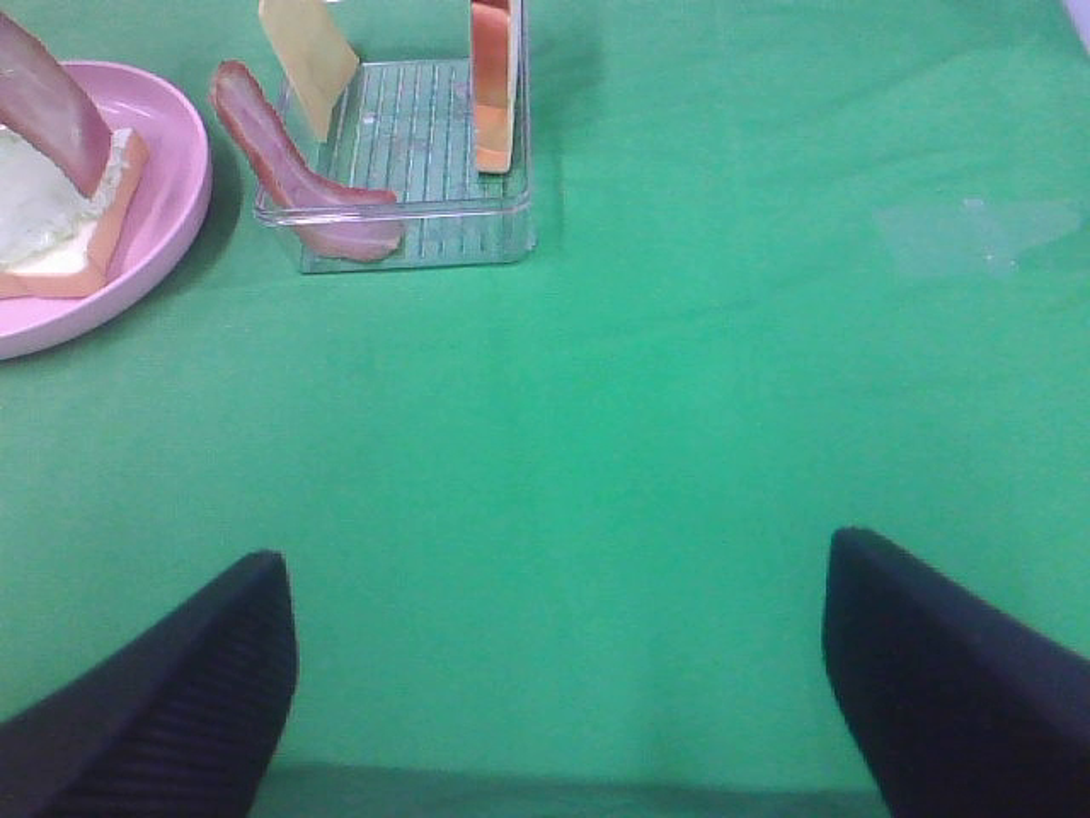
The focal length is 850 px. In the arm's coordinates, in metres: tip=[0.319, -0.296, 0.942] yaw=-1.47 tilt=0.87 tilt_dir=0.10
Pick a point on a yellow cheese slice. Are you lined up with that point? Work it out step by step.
Yellow cheese slice: pixel (315, 55)
Going straight down, the gripper lands at: (528, 750)
Error right in the picture ≈ -0.118 m
Error up in the picture ≈ 0.358 m
Picture right, in the arm's axes = (cos(yaw), sin(yaw)) = (cos(-1.47), sin(-1.47)) = (0.101, -0.995)
Picture up, in the arm's axes = (-sin(yaw), cos(yaw)) = (0.995, 0.101)
Move = error right × picture right + error up × picture up = -0.118 × (0.101, -0.995) + 0.358 × (0.995, 0.101) = (0.344, 0.154) m
Target = tip + move = (0.319, -0.296) + (0.344, 0.154) = (0.663, -0.142) m
Distance to move = √(0.344² + 0.154²) = 0.377 m
Lined up (within 0.02 m)? 0.377 ≥ 0.02, so no
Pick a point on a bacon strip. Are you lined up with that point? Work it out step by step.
Bacon strip: pixel (46, 109)
Going straight down, the gripper lands at: (528, 750)
Error right in the picture ≈ -0.222 m
Error up in the picture ≈ 0.272 m
Picture right, in the arm's axes = (cos(yaw), sin(yaw)) = (cos(-1.47), sin(-1.47)) = (0.101, -0.995)
Picture up, in the arm's axes = (-sin(yaw), cos(yaw)) = (0.995, 0.101)
Move = error right × picture right + error up × picture up = -0.222 × (0.101, -0.995) + 0.272 × (0.995, 0.101) = (0.248, 0.248) m
Target = tip + move = (0.319, -0.296) + (0.248, 0.248) = (0.567, -0.048) m
Distance to move = √(0.248² + 0.248²) = 0.351 m
Lined up (within 0.02 m)? 0.351 ≥ 0.02, so no
